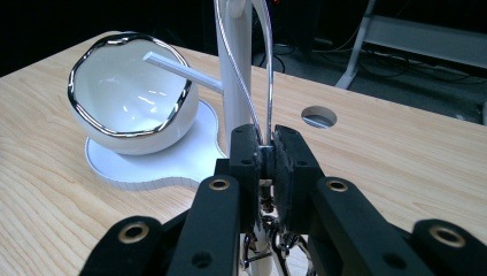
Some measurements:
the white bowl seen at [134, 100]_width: 134 mm
